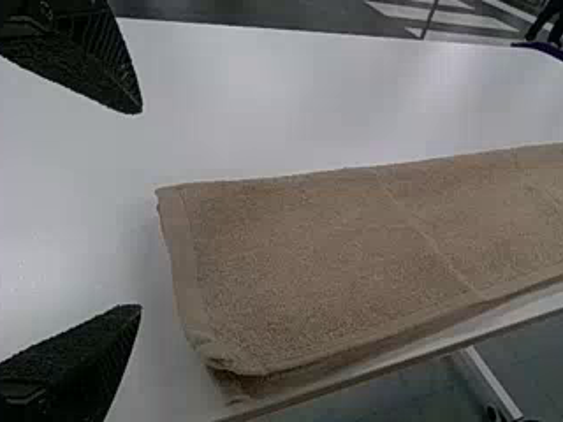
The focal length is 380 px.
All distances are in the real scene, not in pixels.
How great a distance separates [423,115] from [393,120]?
6.0 centimetres

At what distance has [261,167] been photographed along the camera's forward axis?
0.365 metres

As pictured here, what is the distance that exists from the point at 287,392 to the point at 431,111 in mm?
458

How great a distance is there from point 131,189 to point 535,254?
1.135 ft

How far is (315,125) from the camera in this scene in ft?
1.462

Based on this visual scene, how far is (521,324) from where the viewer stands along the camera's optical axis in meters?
0.280

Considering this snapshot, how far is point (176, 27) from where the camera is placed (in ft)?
1.927

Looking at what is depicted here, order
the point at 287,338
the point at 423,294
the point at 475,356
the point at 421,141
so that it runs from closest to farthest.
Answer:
1. the point at 287,338
2. the point at 423,294
3. the point at 421,141
4. the point at 475,356

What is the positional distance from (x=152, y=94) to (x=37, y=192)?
0.187 metres

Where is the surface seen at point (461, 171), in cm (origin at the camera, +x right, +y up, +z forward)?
(18.9, 4.1, 39.2)

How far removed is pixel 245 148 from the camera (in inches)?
15.19

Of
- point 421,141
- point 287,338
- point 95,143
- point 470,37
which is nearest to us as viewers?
point 287,338

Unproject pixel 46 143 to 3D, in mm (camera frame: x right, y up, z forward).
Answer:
(-207, 60, 339)

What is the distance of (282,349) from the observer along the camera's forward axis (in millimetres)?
221

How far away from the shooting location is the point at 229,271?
258 mm

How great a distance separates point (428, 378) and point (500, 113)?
80.9 centimetres

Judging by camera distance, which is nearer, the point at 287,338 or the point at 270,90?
the point at 287,338

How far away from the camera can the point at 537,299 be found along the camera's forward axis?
0.953ft

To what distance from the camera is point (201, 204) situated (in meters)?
0.298

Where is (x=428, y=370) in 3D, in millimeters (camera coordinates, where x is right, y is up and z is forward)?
(429, -465, 1096)

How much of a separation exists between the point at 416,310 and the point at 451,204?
0.137m

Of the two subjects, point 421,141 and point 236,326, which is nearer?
point 236,326
